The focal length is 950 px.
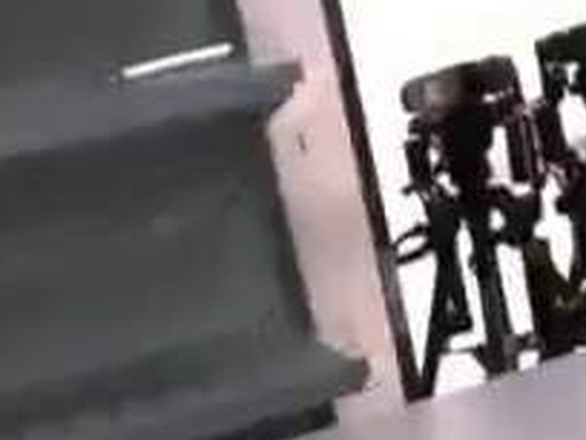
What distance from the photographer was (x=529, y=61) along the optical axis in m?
1.799

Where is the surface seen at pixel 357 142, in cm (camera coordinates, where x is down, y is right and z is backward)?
(-8.1, 6.8, -101.3)

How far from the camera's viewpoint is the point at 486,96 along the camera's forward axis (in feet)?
4.091

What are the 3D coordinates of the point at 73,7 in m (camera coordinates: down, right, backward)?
(-0.317, -0.330, -1.443)

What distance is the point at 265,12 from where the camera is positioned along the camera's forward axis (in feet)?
4.948

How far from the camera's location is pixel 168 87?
1071mm

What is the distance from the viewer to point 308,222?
4.907 feet

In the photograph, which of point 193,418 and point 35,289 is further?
point 35,289

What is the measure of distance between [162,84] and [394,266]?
0.327 m

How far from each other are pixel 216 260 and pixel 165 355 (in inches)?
6.39

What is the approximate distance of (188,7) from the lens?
58.65 inches

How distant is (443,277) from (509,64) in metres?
0.356

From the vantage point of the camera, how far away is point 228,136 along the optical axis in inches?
57.06

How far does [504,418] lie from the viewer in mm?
595

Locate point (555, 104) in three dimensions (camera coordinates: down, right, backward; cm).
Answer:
(-15.9, 36.7, -133.5)

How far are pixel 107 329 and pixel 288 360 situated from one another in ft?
1.094

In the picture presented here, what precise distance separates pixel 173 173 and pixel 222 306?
212mm

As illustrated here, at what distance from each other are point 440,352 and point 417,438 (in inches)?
34.33

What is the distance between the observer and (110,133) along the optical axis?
3.453 ft
